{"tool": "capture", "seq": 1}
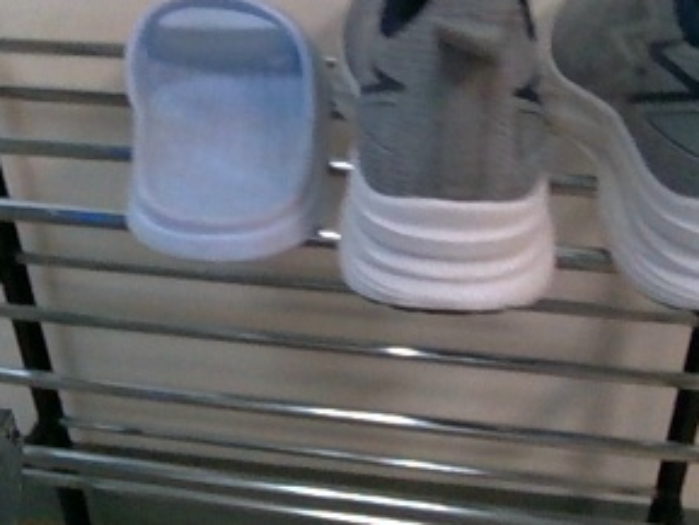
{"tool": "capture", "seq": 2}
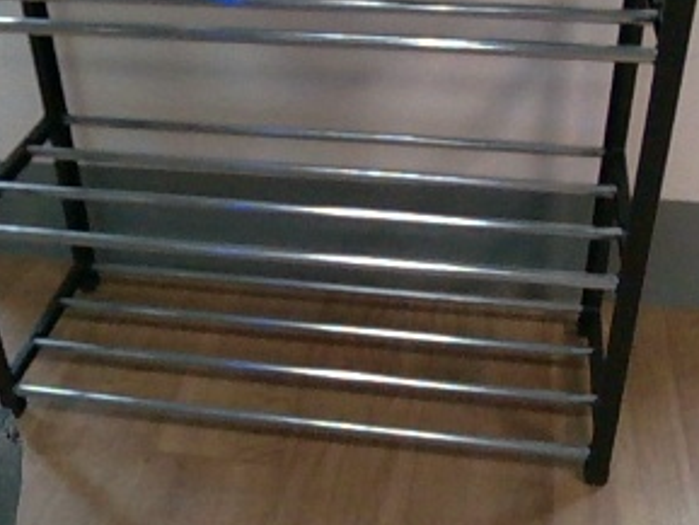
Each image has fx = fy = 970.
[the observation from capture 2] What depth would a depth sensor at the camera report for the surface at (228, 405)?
Approximately 850 mm
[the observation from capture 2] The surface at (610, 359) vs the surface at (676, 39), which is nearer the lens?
The surface at (676, 39)
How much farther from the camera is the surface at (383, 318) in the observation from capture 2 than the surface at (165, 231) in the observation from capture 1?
518 mm
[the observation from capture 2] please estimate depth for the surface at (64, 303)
Approximately 931 mm
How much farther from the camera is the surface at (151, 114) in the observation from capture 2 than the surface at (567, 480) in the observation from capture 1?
153 mm
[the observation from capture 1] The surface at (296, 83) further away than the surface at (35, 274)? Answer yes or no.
No
